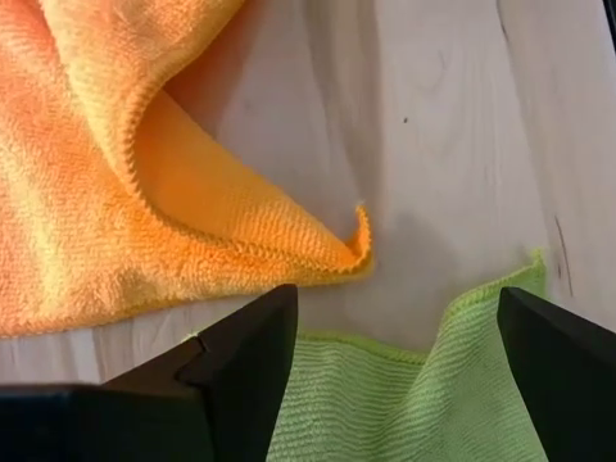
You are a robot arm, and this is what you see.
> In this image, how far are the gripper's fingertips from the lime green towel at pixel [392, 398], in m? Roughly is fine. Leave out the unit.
0.06
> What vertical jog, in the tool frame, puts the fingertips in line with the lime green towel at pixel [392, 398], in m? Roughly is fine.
down by 0.05
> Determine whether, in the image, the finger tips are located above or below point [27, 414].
above
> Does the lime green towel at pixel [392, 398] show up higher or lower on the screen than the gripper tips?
lower
